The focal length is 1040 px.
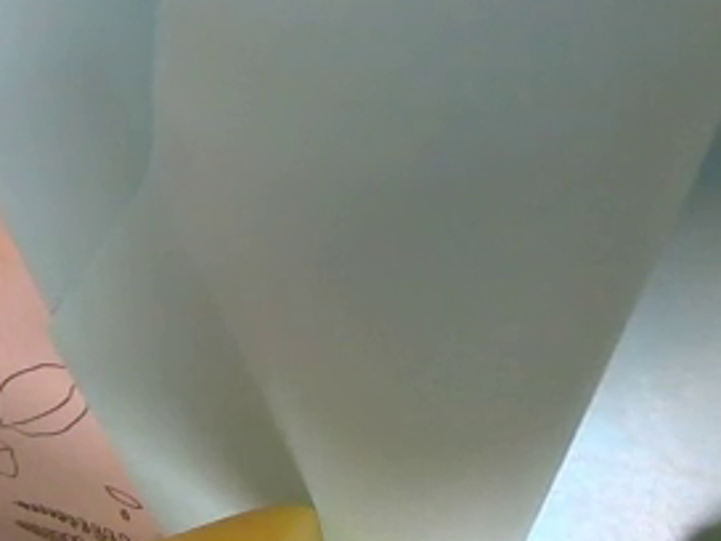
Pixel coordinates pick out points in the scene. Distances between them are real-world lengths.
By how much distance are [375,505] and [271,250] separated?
3.1 centimetres

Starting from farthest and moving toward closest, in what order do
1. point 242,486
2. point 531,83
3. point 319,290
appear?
1. point 242,486
2. point 319,290
3. point 531,83

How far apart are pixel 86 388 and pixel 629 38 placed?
0.238ft

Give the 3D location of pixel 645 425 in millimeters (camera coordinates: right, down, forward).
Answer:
(22, 12, 78)

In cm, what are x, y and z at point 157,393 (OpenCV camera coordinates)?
(-1.9, 1.1, 10.5)

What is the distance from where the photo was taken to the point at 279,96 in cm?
7.0

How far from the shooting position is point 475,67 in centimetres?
6.1

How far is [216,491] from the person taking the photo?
11.4cm

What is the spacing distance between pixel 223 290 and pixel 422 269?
0.02 m

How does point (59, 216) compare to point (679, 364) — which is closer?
point (679, 364)

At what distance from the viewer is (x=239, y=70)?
2.76 inches

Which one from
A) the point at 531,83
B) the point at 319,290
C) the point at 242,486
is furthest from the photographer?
the point at 242,486

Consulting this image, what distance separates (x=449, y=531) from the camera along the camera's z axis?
0.10 m

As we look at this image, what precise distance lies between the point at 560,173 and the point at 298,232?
0.02 meters

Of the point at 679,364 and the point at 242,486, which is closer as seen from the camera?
the point at 679,364

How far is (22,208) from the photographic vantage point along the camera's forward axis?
94mm

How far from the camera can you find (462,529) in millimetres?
98

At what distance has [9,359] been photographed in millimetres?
115

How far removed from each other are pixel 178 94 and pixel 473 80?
2.3 centimetres

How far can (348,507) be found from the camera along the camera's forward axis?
0.10 metres

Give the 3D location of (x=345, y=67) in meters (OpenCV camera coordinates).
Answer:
(-0.001, -0.013, 0.066)

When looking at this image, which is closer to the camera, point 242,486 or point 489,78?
point 489,78
